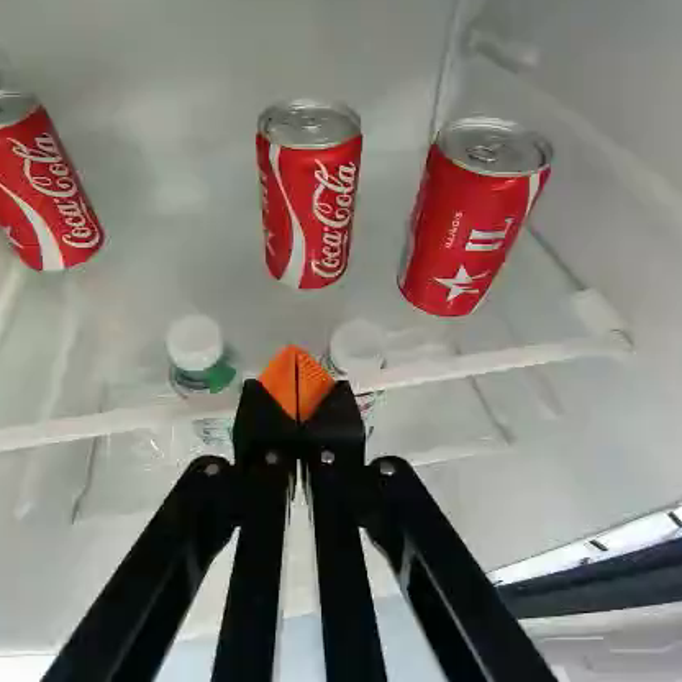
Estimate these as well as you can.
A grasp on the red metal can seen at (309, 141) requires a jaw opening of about 5.2 centimeters.
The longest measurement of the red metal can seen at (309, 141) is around 11.1 centimeters.
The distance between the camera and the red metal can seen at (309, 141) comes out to 19.8 centimeters.
